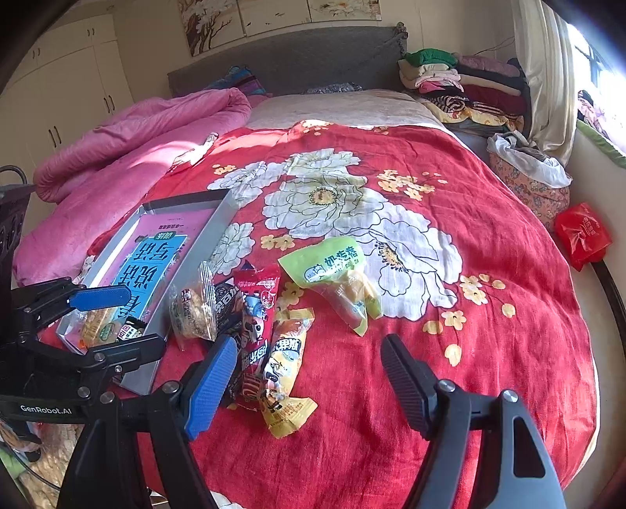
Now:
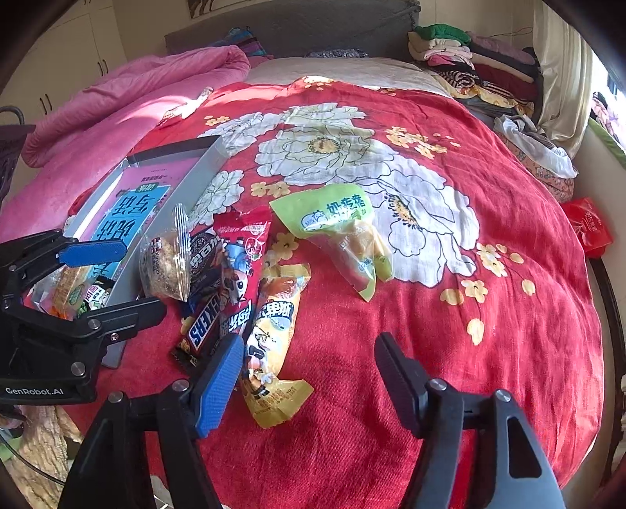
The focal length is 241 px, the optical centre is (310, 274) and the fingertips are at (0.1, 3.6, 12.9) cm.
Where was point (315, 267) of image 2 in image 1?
[317, 310]
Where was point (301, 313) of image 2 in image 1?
[307, 348]
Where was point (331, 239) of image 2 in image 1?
[330, 287]
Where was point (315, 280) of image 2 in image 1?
[318, 321]
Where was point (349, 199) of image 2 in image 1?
[344, 252]
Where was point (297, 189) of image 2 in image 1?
[300, 243]
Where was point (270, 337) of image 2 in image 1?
[282, 366]
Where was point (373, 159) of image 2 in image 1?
[365, 209]
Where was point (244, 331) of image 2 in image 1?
[262, 362]
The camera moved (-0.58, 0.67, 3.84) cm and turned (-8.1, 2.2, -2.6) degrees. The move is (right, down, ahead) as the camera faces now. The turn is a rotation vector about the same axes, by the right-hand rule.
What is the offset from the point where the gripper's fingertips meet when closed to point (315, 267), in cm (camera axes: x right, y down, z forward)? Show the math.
Same point in image 1: (317, 310)
Lens distortion: small
With the camera's turn undone = (317, 310) rotated by (8.1, -2.2, 2.6) degrees = (307, 276)
Parallax in y = 276 - 267 = 9 px, too small to triangulate
Estimated depth: about 17.1 cm
Right of the camera = (x - centre x) * depth / focal length = (315 - 310) * 17.1 / 241 = 0.4 cm
Down from the camera = (y - centre y) * depth / focal length = (267 - 274) * 17.1 / 241 = -0.5 cm
Offset = (right, down, depth) - fingertips = (0.4, -0.5, 17.1) - (0.1, 3.6, 12.9) = (0.3, -4.1, 4.2) cm
Is that point where the fingertips would close? no
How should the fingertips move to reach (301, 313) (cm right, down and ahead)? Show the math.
Same point in image 1: (307, 348)
Lens distortion: small
With the camera's turn undone = (307, 348) rotated by (8.1, -2.2, 2.6) degrees = (295, 312)
Parallax in x = 295 - 301 = -6 px, too small to triangulate
Estimated depth: about 15.6 cm
Right of the camera = (x - centre x) * depth / focal length = (301 - 310) * 15.6 / 241 = -0.6 cm
Down from the camera = (y - centre y) * depth / focal length = (313 - 274) * 15.6 / 241 = 2.5 cm
Offset = (right, down, depth) - fingertips = (-0.6, 2.5, 15.6) - (0.1, 3.6, 12.9) = (-0.7, -1.1, 2.7) cm
Is that point where the fingertips would close? no
